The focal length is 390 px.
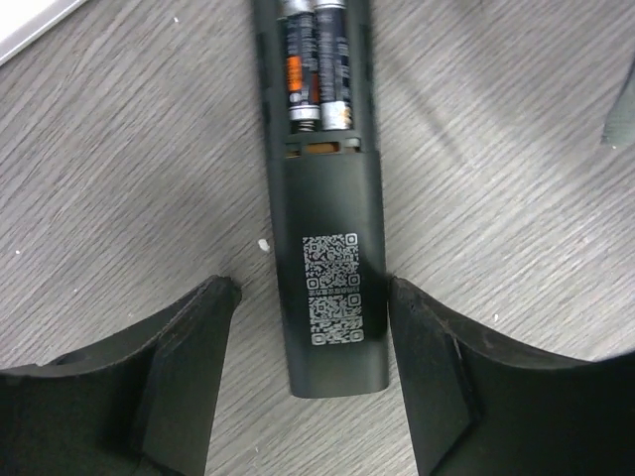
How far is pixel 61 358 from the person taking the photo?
0.077m

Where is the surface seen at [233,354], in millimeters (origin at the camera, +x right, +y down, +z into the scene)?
(-35, 47, 159)

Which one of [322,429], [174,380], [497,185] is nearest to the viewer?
[174,380]

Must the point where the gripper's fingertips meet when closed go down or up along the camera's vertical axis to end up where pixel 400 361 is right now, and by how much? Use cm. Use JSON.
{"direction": "down", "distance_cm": 2.3}

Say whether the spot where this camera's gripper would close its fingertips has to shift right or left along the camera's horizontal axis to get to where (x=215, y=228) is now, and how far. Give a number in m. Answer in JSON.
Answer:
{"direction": "left", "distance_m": 0.036}

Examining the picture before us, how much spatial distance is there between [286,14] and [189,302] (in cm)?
9.4

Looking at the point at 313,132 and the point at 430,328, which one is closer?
the point at 430,328

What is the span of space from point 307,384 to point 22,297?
11.8cm

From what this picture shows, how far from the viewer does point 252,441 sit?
168 millimetres

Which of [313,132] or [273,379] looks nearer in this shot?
[313,132]

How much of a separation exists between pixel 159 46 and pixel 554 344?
189 mm

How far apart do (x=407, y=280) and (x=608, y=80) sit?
101 mm

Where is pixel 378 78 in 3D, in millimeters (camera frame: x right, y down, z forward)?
(21, -57, 137)

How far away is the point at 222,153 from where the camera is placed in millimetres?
142

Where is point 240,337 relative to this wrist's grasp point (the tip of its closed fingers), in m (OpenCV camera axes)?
(-0.028, 0.021, 0.008)

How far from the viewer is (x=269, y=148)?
132mm

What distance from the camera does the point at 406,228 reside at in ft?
0.485

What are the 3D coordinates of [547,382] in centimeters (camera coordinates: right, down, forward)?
(3.0, 1.9, 5.0)

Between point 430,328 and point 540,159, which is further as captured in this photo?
point 540,159

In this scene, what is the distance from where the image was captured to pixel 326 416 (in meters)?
0.165

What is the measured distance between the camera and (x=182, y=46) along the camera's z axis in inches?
5.28

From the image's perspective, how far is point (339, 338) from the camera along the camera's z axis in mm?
144

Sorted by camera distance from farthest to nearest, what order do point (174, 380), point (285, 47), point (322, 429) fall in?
1. point (322, 429)
2. point (285, 47)
3. point (174, 380)

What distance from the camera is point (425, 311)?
0.108 meters

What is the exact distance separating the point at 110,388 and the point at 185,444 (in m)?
0.045

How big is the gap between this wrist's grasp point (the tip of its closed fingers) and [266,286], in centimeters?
1.7

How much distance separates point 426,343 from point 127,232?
0.378ft
